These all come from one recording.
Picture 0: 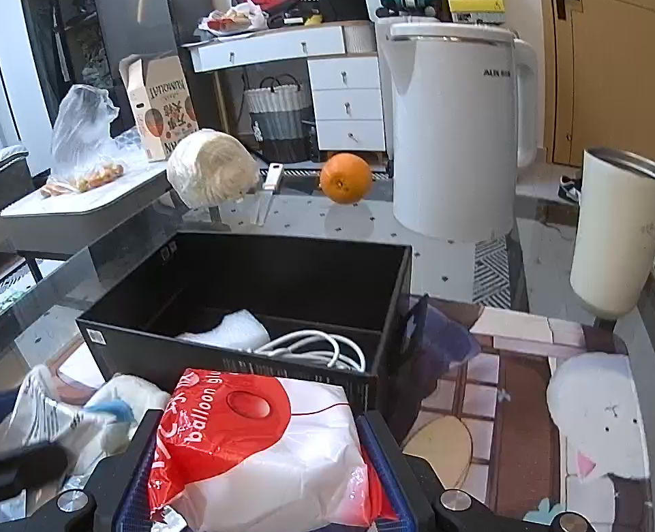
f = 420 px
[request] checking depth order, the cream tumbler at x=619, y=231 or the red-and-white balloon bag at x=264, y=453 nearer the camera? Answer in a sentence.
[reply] The red-and-white balloon bag is closest.
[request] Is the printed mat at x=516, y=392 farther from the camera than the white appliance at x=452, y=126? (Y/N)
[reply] N
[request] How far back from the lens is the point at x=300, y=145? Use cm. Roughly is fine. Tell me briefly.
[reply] Depth: 216 cm.
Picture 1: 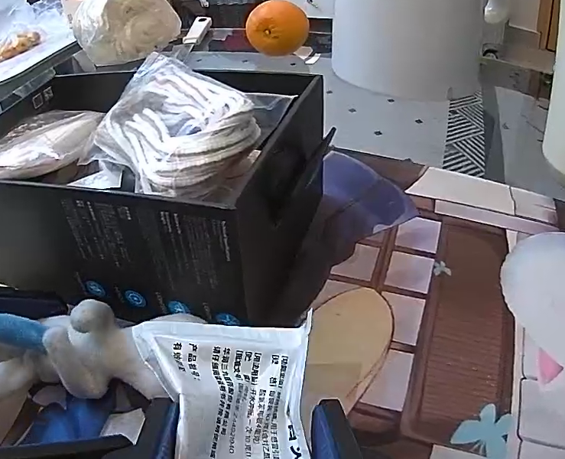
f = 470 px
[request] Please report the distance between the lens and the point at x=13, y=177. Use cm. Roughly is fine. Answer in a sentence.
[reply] The depth is 20 cm.
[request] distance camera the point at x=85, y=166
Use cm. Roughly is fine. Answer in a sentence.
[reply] It's about 22 cm away.
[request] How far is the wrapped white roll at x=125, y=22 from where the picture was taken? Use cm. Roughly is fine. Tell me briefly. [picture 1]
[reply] Close to 48 cm.
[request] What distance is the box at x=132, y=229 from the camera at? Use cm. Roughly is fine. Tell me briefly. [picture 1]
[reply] Approximately 16 cm.
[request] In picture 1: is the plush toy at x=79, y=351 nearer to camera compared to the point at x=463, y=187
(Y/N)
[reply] Y
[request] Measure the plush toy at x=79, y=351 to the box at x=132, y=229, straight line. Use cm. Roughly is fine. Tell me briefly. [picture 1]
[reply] Close to 5 cm.
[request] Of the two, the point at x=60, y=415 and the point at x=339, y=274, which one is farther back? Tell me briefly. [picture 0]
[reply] The point at x=339, y=274, I'd say.
